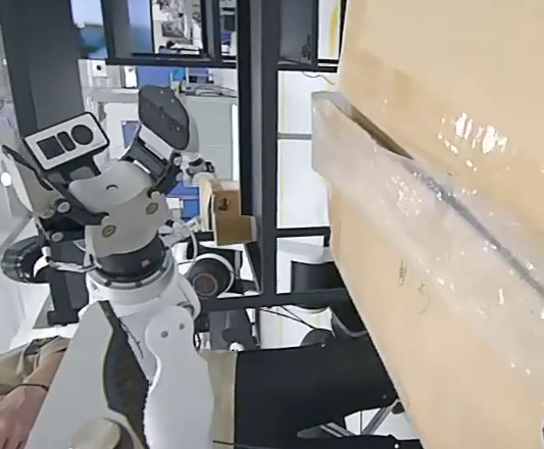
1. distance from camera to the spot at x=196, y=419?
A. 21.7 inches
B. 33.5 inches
A.
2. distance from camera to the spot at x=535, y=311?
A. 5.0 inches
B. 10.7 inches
A.
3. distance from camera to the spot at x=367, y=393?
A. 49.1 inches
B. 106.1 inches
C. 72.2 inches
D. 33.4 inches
D.
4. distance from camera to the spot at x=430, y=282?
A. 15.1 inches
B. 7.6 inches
B.
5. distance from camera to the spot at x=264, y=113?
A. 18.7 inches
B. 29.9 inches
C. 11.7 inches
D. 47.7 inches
B.
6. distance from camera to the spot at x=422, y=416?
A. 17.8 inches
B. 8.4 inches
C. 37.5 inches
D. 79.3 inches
B.
